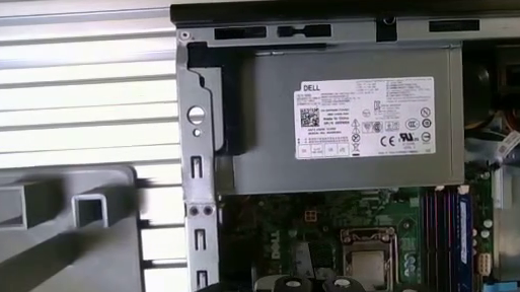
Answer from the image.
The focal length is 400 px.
[request] Confirm or deny: the power supply is wider than 5 cm.
[reply] Yes.
[request] length the power supply please
[reply] 12.2 cm.
[request] At what distance from the camera does the motherboard appear?
[reply] 36.5 cm.
[request] For this image, determine the depth of the power supply.
[reply] 22.1 cm.
